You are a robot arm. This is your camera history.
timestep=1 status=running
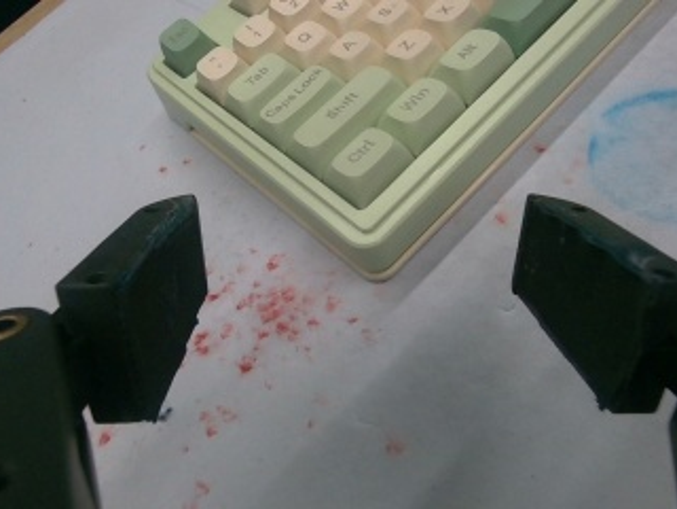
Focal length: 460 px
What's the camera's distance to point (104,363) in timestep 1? Approx. 0.076 m.
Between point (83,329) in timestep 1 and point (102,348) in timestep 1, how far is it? Approx. 0.004 m.
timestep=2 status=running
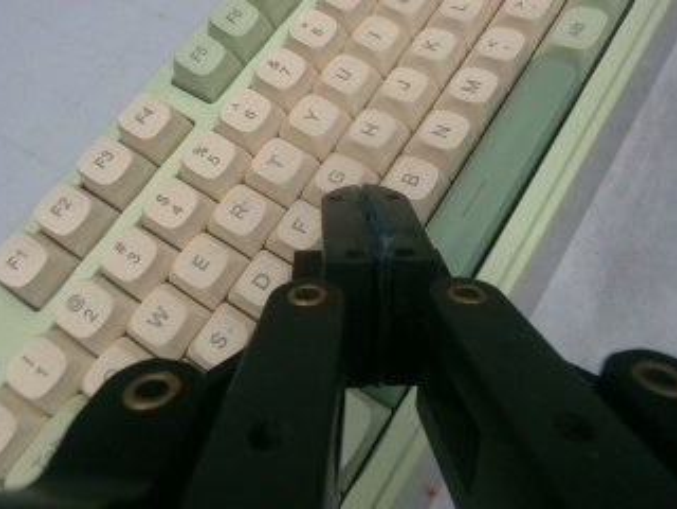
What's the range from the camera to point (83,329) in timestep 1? Approx. 0.074 m.
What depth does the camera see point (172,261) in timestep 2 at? Approx. 0.137 m.
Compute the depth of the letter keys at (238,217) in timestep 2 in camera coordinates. Approx. 0.140 m.
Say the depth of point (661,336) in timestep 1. Approx. 0.075 m.
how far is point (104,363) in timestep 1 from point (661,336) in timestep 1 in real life Approx. 0.092 m.
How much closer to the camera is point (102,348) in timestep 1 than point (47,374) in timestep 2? 0.045 m.
